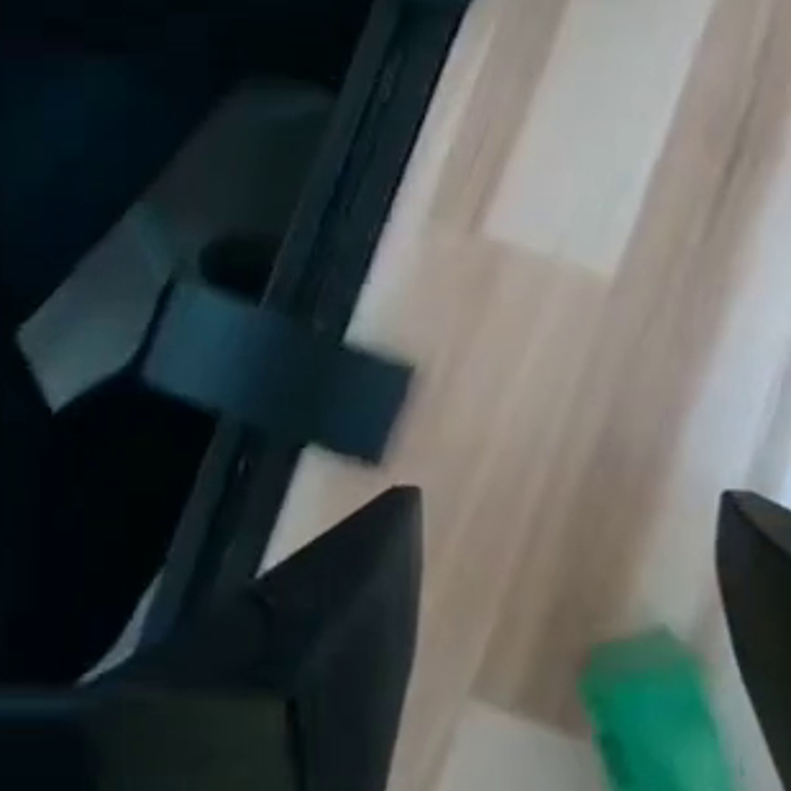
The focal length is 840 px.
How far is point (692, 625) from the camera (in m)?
0.191
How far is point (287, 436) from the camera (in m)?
0.186
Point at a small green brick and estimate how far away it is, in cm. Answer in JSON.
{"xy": [643, 697], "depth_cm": 15.9}
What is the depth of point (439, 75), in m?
0.197
